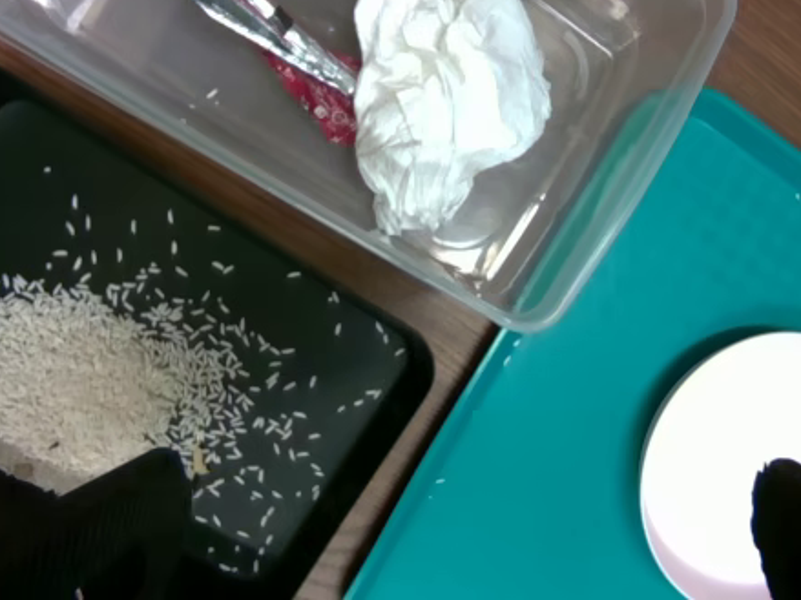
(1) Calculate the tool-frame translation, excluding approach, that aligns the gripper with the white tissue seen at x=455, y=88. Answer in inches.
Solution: Move the gripper 0.4 inches left and 1.0 inches up.
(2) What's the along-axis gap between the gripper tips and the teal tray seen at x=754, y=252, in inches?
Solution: The teal tray seen at x=754, y=252: 11.1 inches.
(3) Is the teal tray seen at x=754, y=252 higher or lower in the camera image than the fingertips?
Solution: The teal tray seen at x=754, y=252 is higher in the camera image.
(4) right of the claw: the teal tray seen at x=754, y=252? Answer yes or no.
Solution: Yes.
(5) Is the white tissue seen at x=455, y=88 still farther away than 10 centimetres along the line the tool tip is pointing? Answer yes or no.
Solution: Yes.
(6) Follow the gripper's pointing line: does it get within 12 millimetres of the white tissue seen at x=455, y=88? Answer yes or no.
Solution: No.
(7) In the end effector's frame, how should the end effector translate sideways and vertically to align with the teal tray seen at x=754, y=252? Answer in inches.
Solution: The alignment correction needed for the teal tray seen at x=754, y=252 in the end effector's frame is 7.2 inches right and 3.3 inches down.
